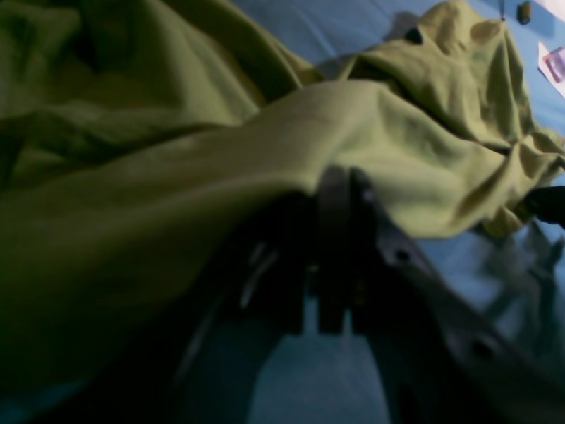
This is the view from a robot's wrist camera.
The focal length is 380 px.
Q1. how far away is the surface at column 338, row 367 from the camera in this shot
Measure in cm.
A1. 24.1

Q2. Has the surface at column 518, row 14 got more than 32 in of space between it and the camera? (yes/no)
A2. No

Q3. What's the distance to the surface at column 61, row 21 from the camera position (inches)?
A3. 9.1

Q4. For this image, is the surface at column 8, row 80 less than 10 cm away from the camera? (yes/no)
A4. No

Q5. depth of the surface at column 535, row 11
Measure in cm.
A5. 65.6

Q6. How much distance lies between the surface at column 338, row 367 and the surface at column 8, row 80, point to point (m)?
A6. 0.241

